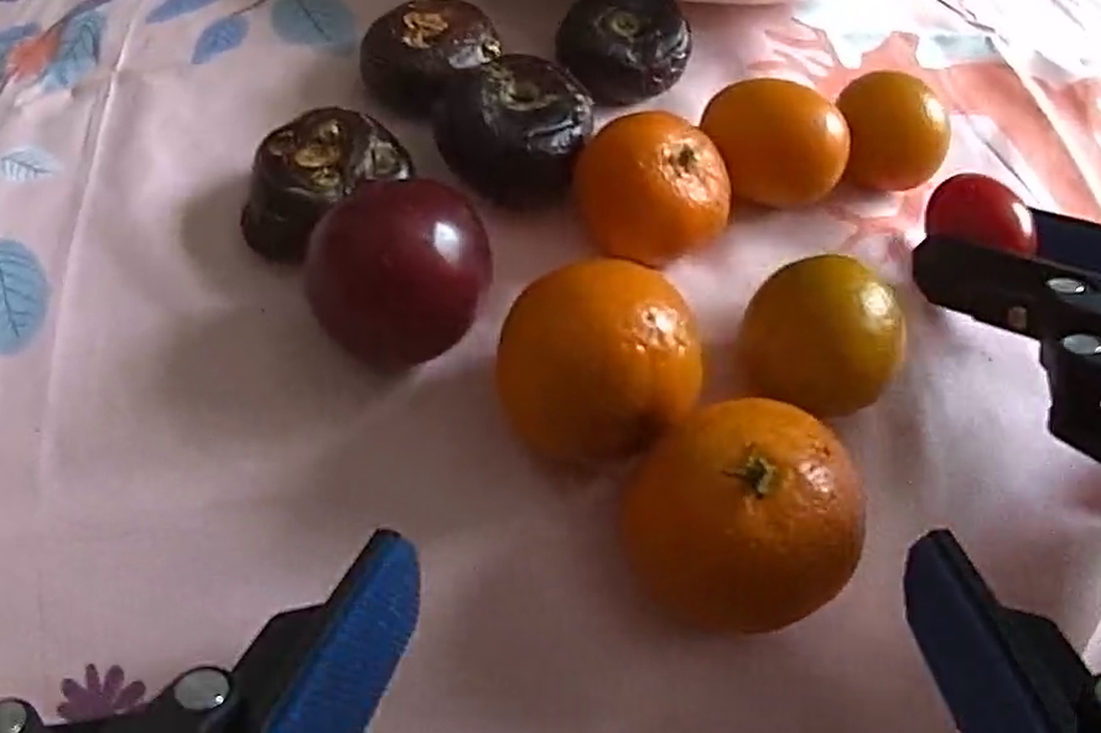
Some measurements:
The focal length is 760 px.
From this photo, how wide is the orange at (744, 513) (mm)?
42
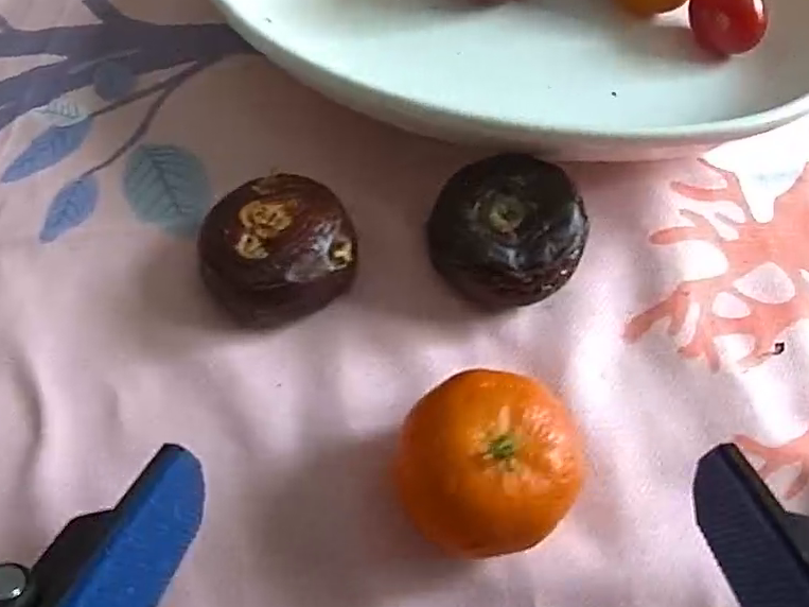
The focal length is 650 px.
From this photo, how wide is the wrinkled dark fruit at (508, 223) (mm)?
38
